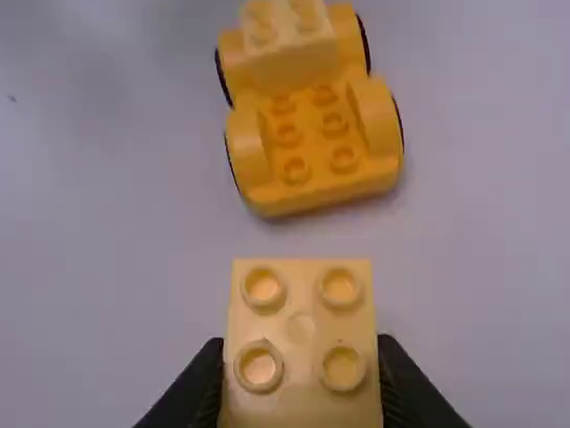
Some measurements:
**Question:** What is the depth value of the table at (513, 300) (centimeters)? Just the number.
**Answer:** 12

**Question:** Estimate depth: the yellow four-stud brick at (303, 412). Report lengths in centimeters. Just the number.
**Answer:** 8

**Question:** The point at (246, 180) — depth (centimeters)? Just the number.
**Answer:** 14

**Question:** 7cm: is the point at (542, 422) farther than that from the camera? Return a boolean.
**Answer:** True

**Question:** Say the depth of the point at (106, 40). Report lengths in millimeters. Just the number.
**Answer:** 240

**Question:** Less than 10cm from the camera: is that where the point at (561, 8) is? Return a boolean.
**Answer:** False

